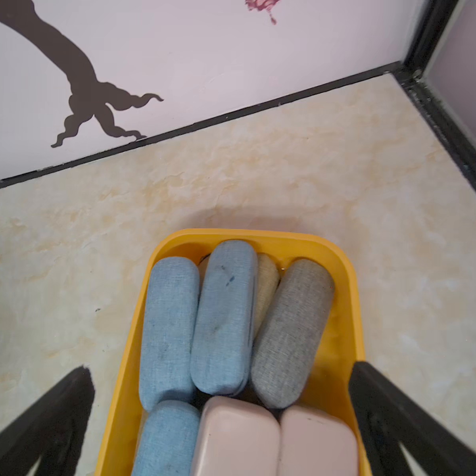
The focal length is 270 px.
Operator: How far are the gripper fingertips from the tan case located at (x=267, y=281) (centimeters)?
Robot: Estimated at 25.4 cm.
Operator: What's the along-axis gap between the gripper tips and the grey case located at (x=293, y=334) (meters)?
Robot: 0.149 m.
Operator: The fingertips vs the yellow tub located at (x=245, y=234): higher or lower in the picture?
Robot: In the picture, the fingertips appear lower than the yellow tub located at (x=245, y=234).
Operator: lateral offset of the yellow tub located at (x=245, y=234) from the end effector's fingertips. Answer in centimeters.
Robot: Maybe 2.7 cm right.
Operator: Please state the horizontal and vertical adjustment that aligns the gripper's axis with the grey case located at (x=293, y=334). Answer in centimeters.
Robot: You'd move 7.5 cm right and 13.3 cm down.
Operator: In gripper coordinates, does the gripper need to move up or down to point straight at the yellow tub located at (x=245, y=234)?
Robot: Move the gripper down.
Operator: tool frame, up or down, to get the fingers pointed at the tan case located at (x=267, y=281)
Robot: The gripper should go down.
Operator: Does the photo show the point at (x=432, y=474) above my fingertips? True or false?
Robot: False.
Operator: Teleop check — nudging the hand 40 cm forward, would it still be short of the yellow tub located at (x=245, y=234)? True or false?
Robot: False
